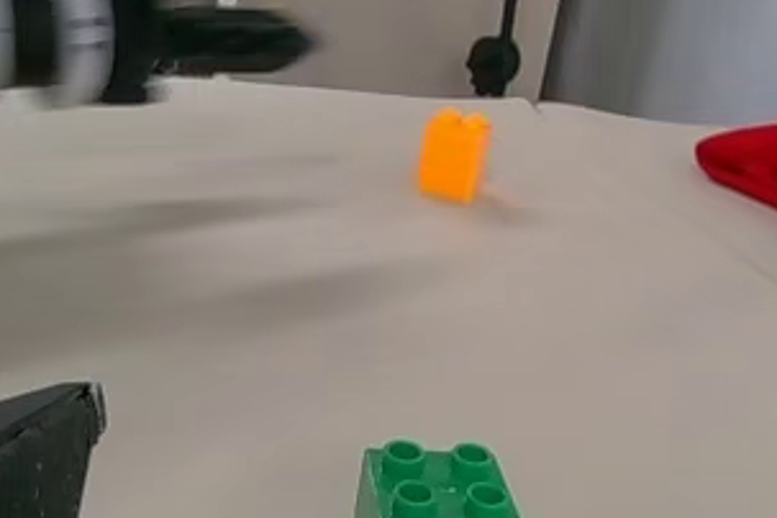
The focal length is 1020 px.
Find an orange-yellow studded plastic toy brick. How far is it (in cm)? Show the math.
Location: (452, 165)
Endpoints: (443, 199), (464, 116)
Size in pixels = √((464 − 443)² + (199 − 116)²) = 86 px
Actual size ≈ 4.6 cm
Depth = focal length × actual size ÷ size in pixels = 1020 × 4.6 ÷ 86 = 54.6 cm
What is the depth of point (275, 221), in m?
0.49
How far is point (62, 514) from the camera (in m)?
0.09
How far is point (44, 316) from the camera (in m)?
0.36
